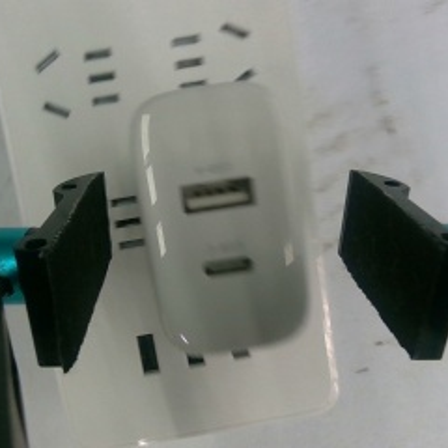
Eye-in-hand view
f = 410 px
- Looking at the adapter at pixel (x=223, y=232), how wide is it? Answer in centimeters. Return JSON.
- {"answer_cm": 3.9}
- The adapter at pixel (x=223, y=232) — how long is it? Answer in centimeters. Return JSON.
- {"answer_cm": 7.4}
